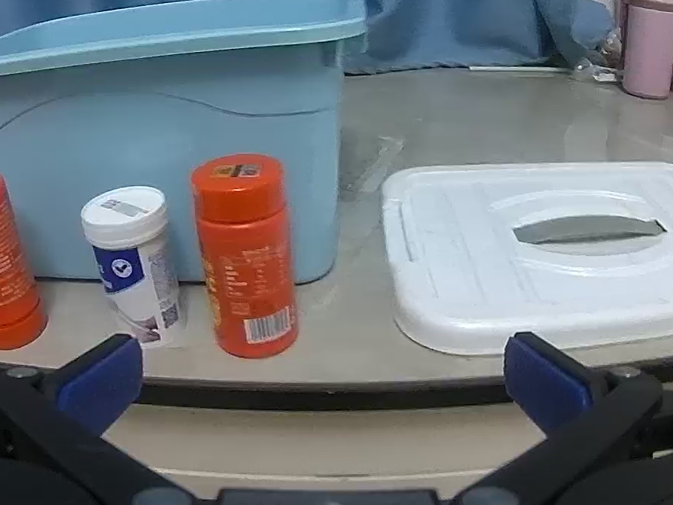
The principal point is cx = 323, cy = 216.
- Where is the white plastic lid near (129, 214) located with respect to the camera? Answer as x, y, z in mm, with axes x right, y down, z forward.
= -106, 0, 291
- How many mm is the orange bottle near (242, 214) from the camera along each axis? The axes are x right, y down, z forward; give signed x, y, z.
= -41, 0, 272
